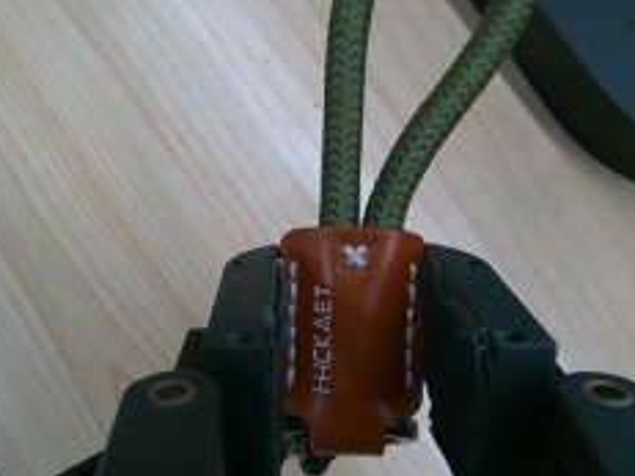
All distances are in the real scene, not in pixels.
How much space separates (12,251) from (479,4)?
191 mm

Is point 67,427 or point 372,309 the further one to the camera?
point 67,427

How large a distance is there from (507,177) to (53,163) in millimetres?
162

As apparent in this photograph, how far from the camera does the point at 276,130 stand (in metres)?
0.22

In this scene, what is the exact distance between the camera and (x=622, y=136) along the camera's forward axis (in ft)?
0.69

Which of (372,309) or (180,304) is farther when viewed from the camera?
(180,304)

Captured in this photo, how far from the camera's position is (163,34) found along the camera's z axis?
0.710 feet

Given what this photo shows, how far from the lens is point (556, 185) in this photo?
0.736 ft

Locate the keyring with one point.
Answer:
(353,345)

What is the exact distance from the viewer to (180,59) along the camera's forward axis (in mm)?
216

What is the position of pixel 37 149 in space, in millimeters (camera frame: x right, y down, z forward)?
(-97, -30, 205)

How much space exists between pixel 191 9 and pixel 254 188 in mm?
70

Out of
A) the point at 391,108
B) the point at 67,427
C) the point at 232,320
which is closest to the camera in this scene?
the point at 232,320

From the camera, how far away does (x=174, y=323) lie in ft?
0.66

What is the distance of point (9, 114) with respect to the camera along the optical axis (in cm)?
20.6

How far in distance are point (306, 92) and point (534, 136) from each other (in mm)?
87

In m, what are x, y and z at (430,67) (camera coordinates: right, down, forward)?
(0.042, -0.063, 0.226)

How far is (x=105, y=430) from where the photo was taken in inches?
7.61
